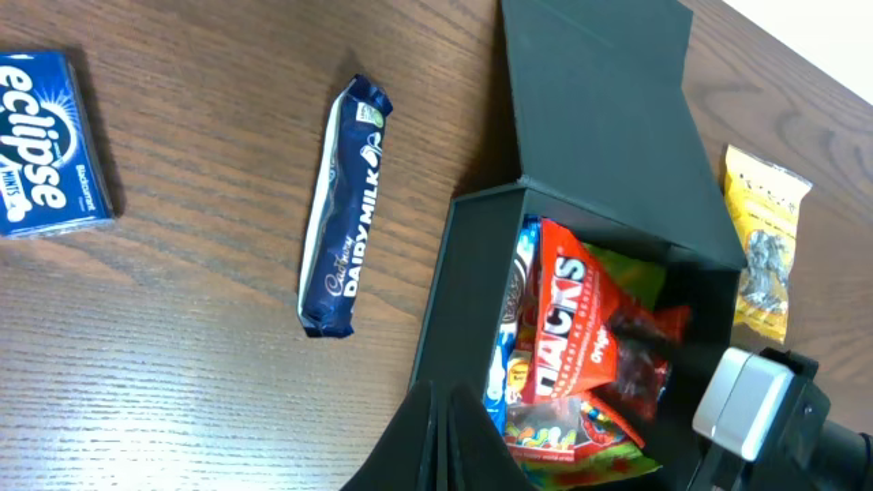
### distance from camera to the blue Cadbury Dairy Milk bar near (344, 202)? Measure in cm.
24.7cm

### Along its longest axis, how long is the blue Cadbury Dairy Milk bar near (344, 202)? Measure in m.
0.147m

